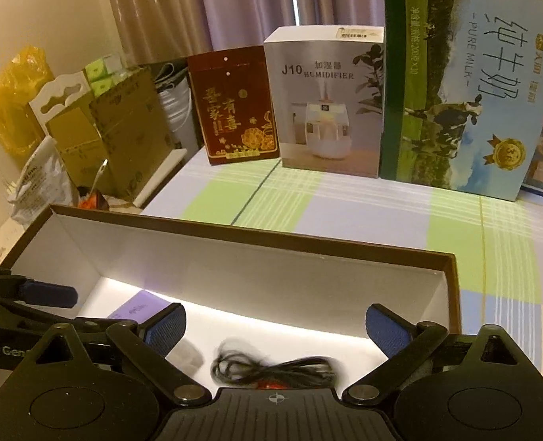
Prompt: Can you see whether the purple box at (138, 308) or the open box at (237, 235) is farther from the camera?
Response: That's the purple box.

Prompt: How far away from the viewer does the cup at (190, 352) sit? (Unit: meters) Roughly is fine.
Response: It's 0.23 metres away.

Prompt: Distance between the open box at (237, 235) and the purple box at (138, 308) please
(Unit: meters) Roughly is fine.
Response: Around 0.15 metres, point to point.

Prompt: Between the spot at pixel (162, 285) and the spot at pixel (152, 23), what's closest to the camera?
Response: The spot at pixel (162, 285), I think.

